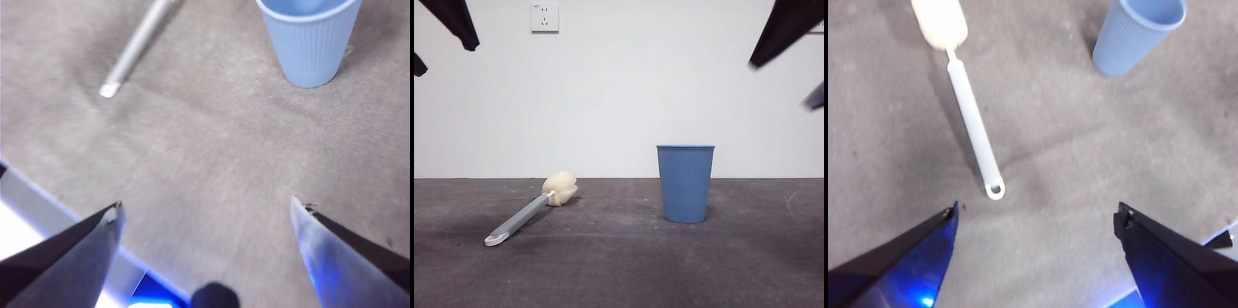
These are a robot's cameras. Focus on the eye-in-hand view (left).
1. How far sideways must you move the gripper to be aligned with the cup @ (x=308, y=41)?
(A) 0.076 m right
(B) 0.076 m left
A
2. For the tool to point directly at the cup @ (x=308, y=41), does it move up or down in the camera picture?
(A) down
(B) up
B
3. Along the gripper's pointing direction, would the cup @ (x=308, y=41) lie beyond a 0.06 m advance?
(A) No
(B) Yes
B
